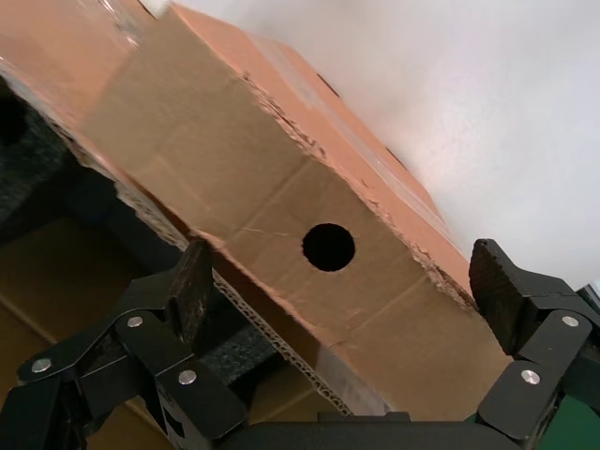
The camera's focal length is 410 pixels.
Seen from the camera, the spot at (468, 161) lies at a depth of 40.5 centimetres.
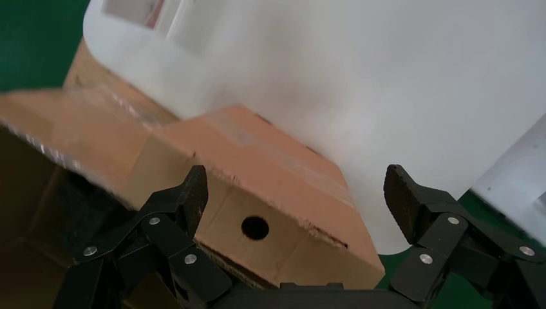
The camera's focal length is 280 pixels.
Seen from the camera, the spot at (499, 174) lies at a depth of 84.0 centimetres.
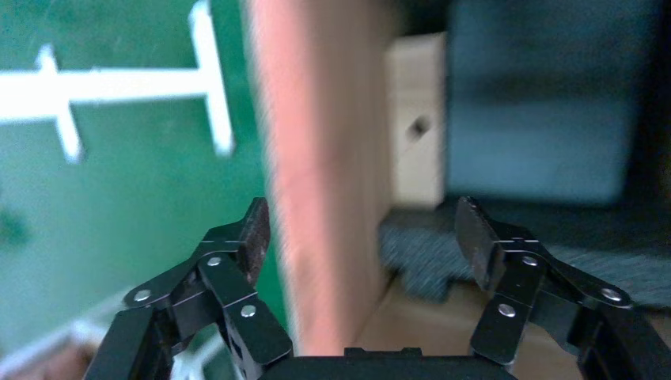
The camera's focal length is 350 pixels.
Seen from the camera, the spot at (562, 315) lies at a depth of 9.9 centimetres.
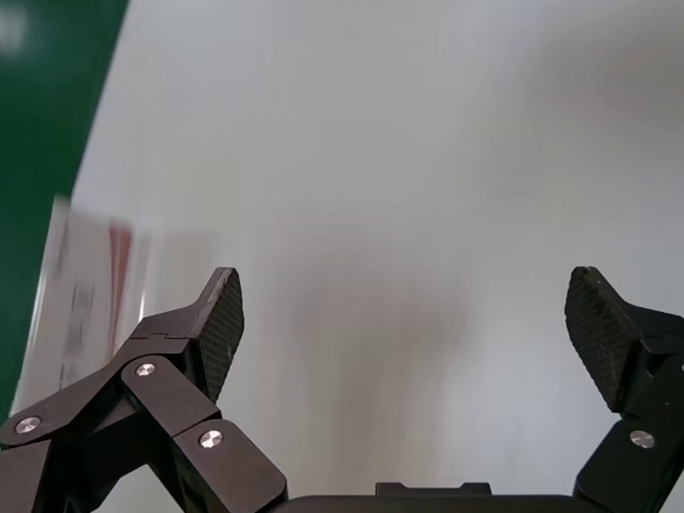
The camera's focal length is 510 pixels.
Seen from the camera, the spot at (536, 88) lies at a depth of 45.3 centimetres.
